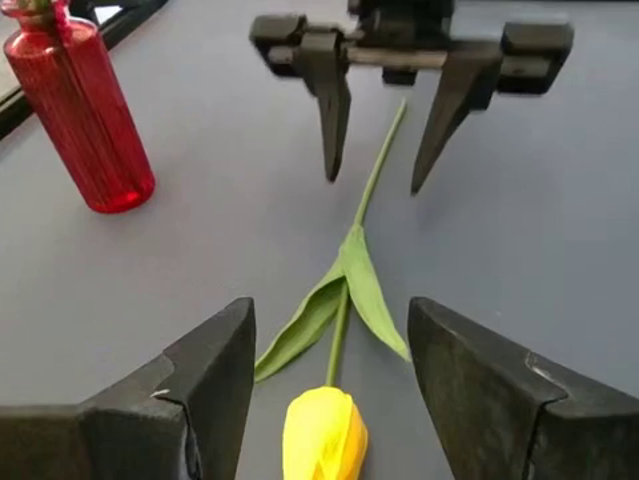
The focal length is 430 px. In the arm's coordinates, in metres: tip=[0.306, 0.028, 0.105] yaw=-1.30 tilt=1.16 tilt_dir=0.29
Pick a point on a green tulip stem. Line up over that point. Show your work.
Green tulip stem: at (342, 314)
Going straight down, the gripper lands at: (327, 448)
Error right in the image ≈ 0.012 m
Error up in the image ≈ 0.079 m
Image right, in the arm's axes = (cos(yaw), sin(yaw)) = (cos(-1.30), sin(-1.30)) = (0.267, -0.964)
Image up, in the arm's axes = (-sin(yaw), cos(yaw)) = (0.964, 0.267)
Move = error right * image right + error up * image up = 0.012 * (0.267, -0.964) + 0.079 * (0.964, 0.267) = (0.079, 0.010) m
Target = tip + move = (0.306, 0.028) + (0.079, 0.010) = (0.385, 0.038) m
Length of the move = sqrt(0.079^2 + 0.010^2) = 0.080 m
Lined up before the move (within 0.02 m)? 0.080 >= 0.02, so no
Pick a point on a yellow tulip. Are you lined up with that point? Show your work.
Yellow tulip: at (324, 439)
Going straight down, the gripper lands at: (327, 448)
Error right in the image ≈ -0.001 m
Error up in the image ≈ 0.003 m
Image right, in the arm's axes = (cos(yaw), sin(yaw)) = (cos(-1.30), sin(-1.30)) = (0.267, -0.964)
Image up, in the arm's axes = (-sin(yaw), cos(yaw)) = (0.964, 0.267)
Move = error right * image right + error up * image up = -0.001 * (0.267, -0.964) + 0.003 * (0.964, 0.267) = (0.003, 0.002) m
Target = tip + move = (0.306, 0.028) + (0.003, 0.002) = (0.309, 0.030) m
Length of the move = sqrt(0.003^2 + 0.002^2) = 0.004 m
Lined up (within 0.02 m)? 0.004 < 0.02, so yes
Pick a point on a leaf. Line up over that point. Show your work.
Leaf: at (365, 292)
Going straight down, the gripper lands at: (327, 448)
Error right in the image ≈ 0.025 m
Error up in the image ≈ 0.087 m
Image right, in the arm's axes = (cos(yaw), sin(yaw)) = (cos(-1.30), sin(-1.30)) = (0.267, -0.964)
Image up, in the arm's axes = (-sin(yaw), cos(yaw)) = (0.964, 0.267)
Move = error right * image right + error up * image up = 0.025 * (0.267, -0.964) + 0.087 * (0.964, 0.267) = (0.091, -0.001) m
Target = tip + move = (0.306, 0.028) + (0.091, -0.001) = (0.397, 0.027) m
Length of the move = sqrt(0.091^2 + (-0.001)^2) = 0.091 m
Lined up before the move (within 0.02 m)? 0.091 >= 0.02, so no
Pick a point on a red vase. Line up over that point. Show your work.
Red vase: at (55, 51)
Going straight down, the gripper lands at: (327, 448)
Error right in the image ≈ -0.139 m
Error up in the image ≈ 0.175 m
Image right, in the arm's axes = (cos(yaw), sin(yaw)) = (cos(-1.30), sin(-1.30)) = (0.267, -0.964)
Image up, in the arm's axes = (-sin(yaw), cos(yaw)) = (0.964, 0.267)
Move = error right * image right + error up * image up = -0.139 * (0.267, -0.964) + 0.175 * (0.964, 0.267) = (0.132, 0.181) m
Target = tip + move = (0.306, 0.028) + (0.132, 0.181) = (0.438, 0.209) m
Length of the move = sqrt(0.132^2 + 0.181^2) = 0.224 m
Lined up before the move (within 0.02 m)? 0.224 >= 0.02, so no
